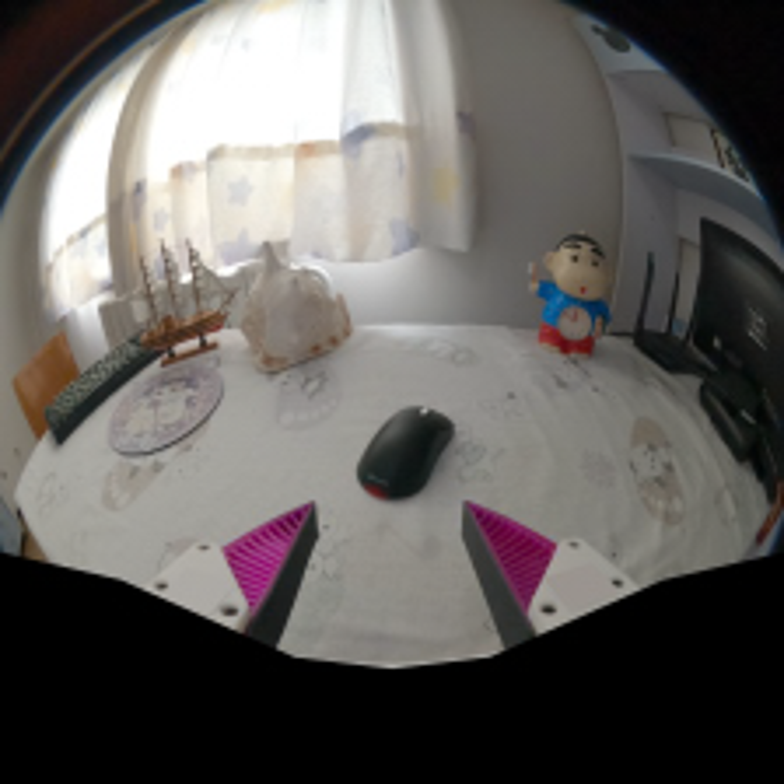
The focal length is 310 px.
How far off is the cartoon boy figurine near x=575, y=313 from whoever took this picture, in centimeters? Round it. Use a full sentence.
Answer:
The z-distance from the camera to the cartoon boy figurine near x=575, y=313 is 45 cm.
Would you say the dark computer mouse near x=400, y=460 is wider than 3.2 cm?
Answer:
Yes.
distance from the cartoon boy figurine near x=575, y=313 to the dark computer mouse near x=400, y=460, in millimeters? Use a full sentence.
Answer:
The cartoon boy figurine near x=575, y=313 and the dark computer mouse near x=400, y=460 sit about 407 mm from each other.
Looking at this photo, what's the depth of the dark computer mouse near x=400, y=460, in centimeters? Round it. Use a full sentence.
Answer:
From the viewpoint of this photo, the dark computer mouse near x=400, y=460 is 28 cm away.
